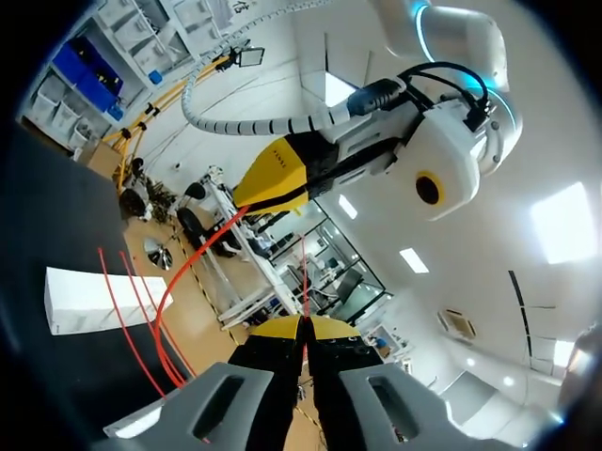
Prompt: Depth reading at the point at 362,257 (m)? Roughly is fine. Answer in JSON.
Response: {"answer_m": 6.1}

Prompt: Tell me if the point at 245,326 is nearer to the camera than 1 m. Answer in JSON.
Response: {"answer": false}

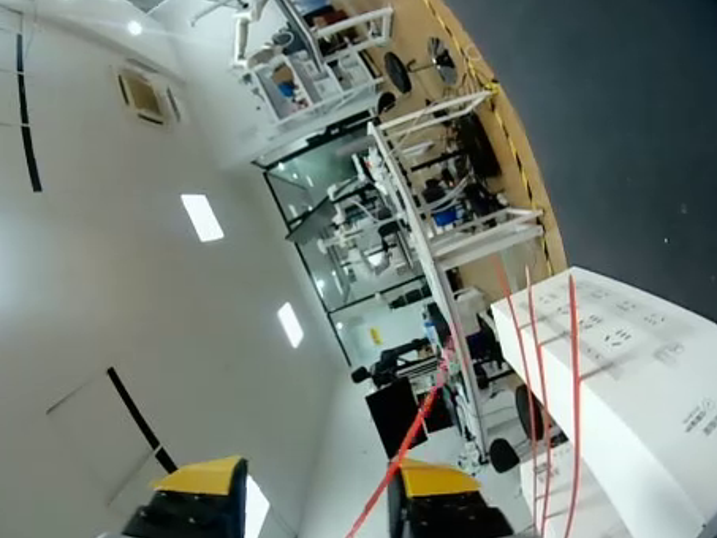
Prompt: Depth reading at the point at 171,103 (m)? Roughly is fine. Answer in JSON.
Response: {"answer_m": 3.6}

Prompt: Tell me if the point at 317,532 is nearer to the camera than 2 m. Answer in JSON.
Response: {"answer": false}

